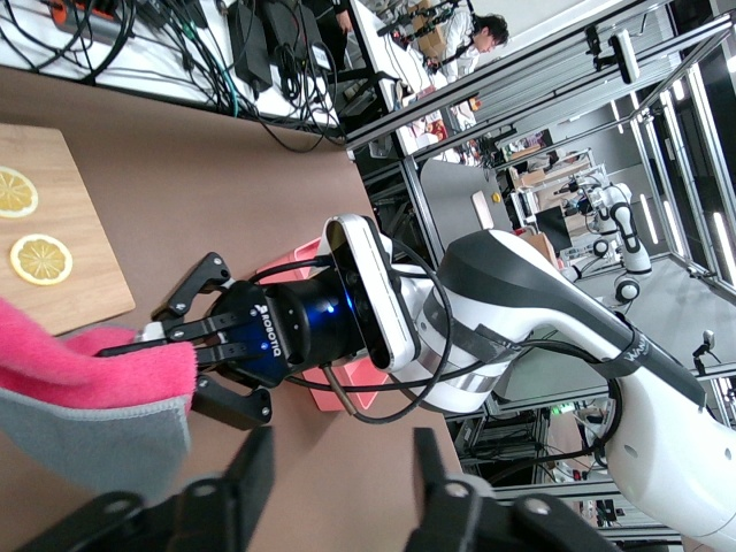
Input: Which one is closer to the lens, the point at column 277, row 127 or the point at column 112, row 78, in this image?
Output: The point at column 112, row 78 is closer to the camera.
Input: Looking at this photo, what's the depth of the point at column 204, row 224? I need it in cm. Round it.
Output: 73 centimetres.
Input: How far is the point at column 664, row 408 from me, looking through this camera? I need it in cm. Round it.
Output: Somewhere near 33 centimetres.
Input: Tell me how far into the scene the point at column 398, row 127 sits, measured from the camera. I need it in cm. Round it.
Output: I'd say 127 centimetres.
